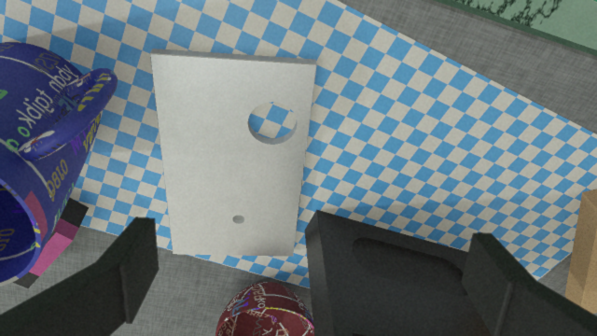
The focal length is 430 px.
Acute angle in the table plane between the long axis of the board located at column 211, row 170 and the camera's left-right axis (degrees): 85
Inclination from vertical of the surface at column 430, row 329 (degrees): 0
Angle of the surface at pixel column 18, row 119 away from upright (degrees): 3
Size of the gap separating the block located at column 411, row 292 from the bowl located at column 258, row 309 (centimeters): 5.3
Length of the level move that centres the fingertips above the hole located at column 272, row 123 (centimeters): 5.3
